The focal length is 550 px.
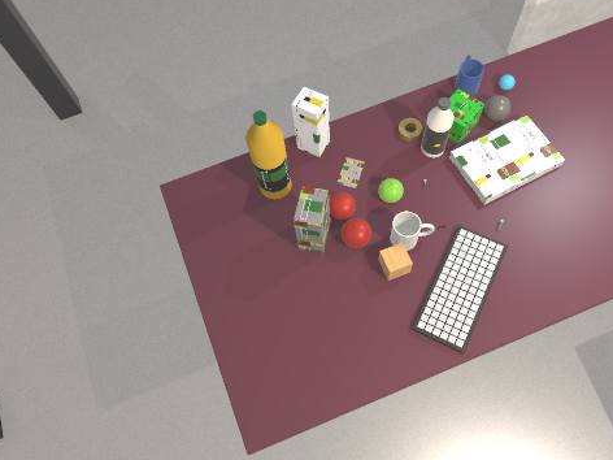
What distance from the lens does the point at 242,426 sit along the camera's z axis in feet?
4.106

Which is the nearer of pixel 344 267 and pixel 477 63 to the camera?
pixel 344 267

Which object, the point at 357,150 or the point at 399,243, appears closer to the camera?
the point at 399,243

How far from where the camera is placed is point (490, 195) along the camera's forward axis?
142.1 cm

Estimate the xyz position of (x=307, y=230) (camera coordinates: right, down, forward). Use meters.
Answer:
(0.002, 0.001, 1.306)

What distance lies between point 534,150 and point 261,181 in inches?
28.59

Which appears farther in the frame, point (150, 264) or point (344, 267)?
point (150, 264)

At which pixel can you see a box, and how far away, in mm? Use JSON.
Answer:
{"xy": [312, 121], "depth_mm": 1391}

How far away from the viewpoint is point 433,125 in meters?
1.390

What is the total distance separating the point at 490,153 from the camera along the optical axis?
147.2cm

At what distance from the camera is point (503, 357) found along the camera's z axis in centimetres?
208.6

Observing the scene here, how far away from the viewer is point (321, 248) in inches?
54.76

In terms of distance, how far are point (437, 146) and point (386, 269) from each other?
369 millimetres

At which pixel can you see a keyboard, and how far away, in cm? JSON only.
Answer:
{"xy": [460, 289], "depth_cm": 133.9}

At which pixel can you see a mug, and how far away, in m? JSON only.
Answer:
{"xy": [408, 228], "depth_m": 1.425}

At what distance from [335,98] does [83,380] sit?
64.95 inches

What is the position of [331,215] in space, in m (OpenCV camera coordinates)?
(0.066, -0.039, 1.434)

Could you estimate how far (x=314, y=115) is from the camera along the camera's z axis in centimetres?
135.9

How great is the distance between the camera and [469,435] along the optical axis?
1981mm

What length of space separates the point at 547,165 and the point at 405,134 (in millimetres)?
376
